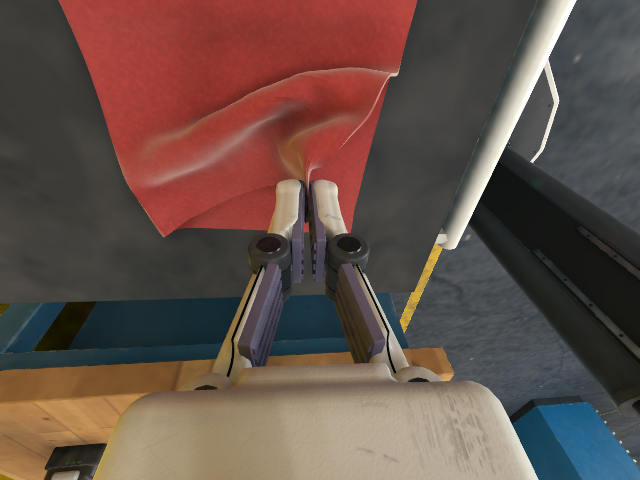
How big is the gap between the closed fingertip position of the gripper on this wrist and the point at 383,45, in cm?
9.3

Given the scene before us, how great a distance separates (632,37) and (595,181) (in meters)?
0.586

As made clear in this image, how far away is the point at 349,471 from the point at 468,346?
2.551 metres

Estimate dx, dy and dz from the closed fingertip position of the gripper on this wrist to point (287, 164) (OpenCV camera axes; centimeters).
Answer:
(-1.1, -3.0, 1.9)

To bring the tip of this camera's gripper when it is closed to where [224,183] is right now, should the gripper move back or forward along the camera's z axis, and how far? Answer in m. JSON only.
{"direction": "forward", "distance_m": 0.047}

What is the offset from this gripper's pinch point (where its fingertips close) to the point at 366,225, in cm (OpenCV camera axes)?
(4.1, -0.1, 8.5)

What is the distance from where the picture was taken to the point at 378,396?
53mm

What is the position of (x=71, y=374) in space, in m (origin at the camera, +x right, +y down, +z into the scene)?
(-0.333, 0.180, 0.390)

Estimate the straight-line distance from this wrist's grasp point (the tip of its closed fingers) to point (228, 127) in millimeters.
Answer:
58

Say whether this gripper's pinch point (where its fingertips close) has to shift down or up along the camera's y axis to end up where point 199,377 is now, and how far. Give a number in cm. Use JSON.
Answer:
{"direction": "down", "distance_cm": 4.2}

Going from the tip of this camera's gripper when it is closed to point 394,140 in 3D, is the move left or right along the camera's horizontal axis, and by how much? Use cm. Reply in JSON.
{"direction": "right", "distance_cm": 5.2}

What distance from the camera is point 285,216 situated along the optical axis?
0.115m

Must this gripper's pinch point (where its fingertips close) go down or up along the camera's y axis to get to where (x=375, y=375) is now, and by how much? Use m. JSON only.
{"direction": "down", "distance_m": 0.039}

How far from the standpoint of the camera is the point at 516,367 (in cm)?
252.6

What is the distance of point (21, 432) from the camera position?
0.414 meters

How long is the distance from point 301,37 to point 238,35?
0.029 metres

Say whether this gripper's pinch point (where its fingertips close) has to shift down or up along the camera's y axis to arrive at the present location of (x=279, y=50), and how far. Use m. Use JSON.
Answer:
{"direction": "up", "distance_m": 0.082}

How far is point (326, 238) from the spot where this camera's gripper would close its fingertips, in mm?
24

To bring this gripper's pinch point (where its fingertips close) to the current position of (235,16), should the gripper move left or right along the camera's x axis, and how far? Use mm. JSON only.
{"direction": "left", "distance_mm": 31}

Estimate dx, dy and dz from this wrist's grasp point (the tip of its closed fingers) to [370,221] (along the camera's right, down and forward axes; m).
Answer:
(0.044, -0.003, 0.083)
